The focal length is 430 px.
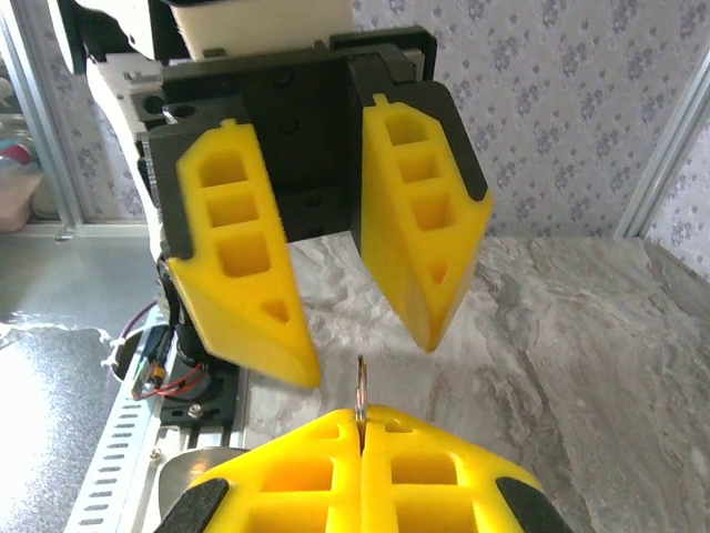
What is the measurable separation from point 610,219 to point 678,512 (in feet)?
2.015

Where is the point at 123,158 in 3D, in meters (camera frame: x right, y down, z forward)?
(-0.360, -0.168, 0.665)

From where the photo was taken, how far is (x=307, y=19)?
0.130 m

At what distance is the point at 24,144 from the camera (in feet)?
2.770

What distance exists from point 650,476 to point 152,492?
45.6cm

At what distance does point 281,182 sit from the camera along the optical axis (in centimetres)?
14.7

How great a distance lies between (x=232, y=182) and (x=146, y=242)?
2.081ft

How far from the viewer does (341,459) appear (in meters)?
0.070

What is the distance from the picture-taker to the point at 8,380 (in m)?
0.440

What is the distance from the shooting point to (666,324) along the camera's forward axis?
23.79 inches

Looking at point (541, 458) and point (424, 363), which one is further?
point (424, 363)

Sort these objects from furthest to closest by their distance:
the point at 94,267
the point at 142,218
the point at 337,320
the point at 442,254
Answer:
the point at 142,218, the point at 94,267, the point at 337,320, the point at 442,254

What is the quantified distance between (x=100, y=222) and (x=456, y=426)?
0.628 metres

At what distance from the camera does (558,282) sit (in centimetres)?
66.9

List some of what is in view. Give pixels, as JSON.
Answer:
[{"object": "keyring", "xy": [359, 398]}]

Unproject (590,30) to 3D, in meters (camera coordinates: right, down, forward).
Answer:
(0.357, -0.361, 0.654)

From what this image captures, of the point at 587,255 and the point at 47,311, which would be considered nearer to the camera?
the point at 47,311

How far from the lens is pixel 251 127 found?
11.0 cm
